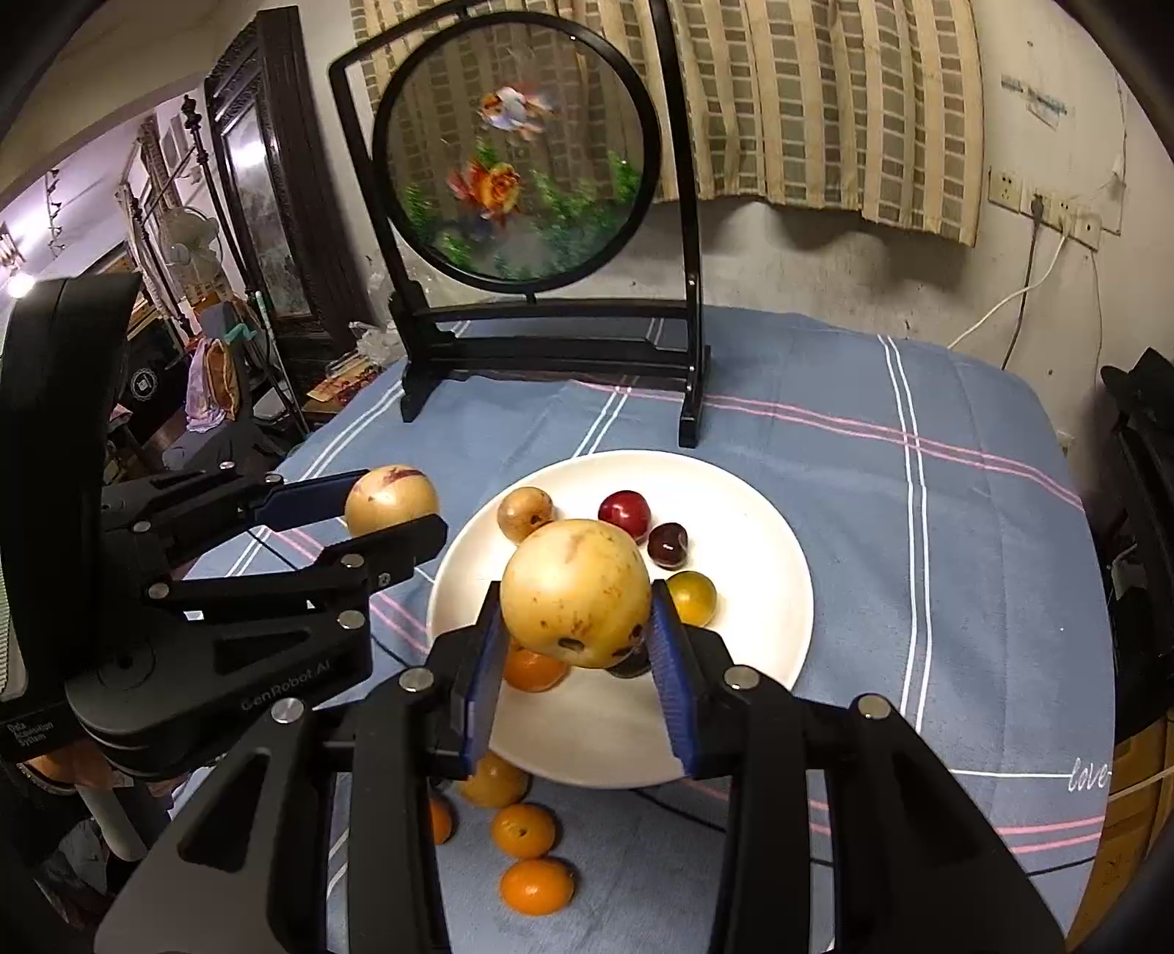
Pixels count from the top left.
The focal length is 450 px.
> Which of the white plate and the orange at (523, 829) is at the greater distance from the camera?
The farther one is the white plate.
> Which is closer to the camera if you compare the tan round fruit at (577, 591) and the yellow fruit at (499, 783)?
The tan round fruit sits closer.
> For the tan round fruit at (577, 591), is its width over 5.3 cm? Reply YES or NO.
NO
